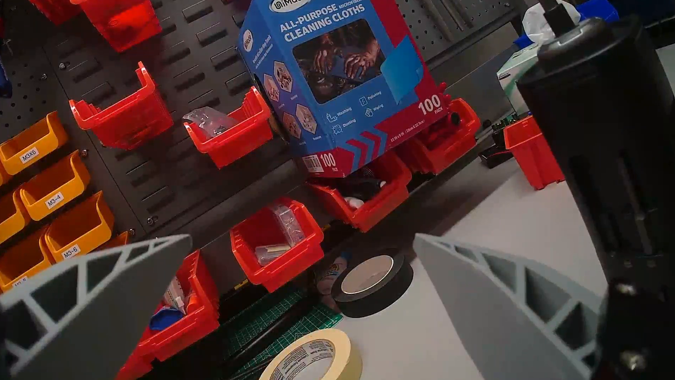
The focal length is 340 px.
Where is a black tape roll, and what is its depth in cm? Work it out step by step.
Pixel: (362, 293)
Endpoints: (337, 306), (409, 262)
Size in pixels = √((409 - 337)² + (306 - 262)²) = 84 px
True size ≈ 10.5 cm
Distance from the camera = focal length × true size / size in pixels = 340 × 10.5 / 84 = 42.5 cm
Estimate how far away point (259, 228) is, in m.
0.550
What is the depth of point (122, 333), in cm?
7.7
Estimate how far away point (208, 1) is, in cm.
60.2
